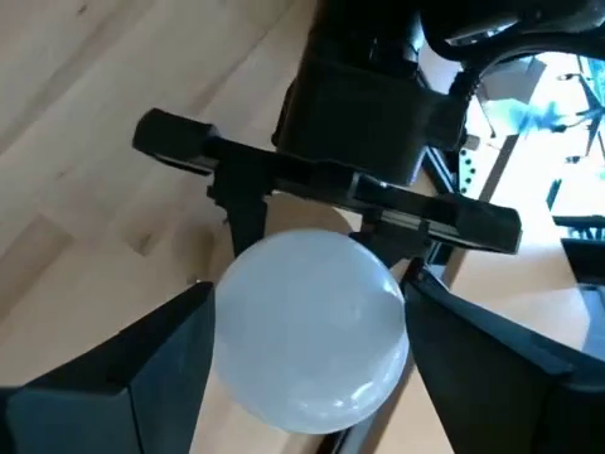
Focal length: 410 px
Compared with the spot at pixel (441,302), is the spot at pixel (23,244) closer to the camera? No.
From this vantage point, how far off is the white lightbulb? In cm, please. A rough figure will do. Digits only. 11
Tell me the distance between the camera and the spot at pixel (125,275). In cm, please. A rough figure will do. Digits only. 33
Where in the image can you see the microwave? Can't see any microwave.
